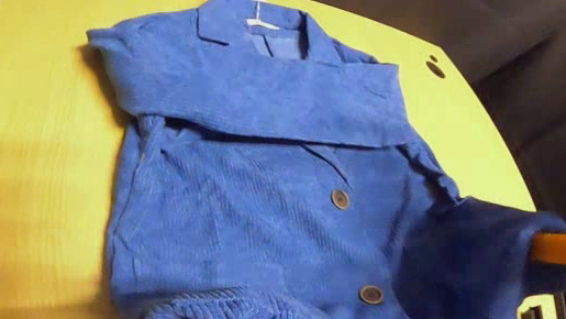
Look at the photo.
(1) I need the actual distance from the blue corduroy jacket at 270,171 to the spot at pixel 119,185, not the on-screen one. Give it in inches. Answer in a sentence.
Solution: Between the blue corduroy jacket at 270,171 and the spot at pixel 119,185, the distance is 5.3 inches.
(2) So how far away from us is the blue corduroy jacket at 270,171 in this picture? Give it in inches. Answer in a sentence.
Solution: Seen from the camera, the blue corduroy jacket at 270,171 lies at a depth of 12.5 inches.
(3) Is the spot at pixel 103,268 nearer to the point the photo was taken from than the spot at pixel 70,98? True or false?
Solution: true
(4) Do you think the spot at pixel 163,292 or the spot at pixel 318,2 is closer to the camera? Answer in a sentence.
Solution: Depth-wise, of the spot at pixel 163,292 and the spot at pixel 318,2, the nearer is the spot at pixel 163,292.
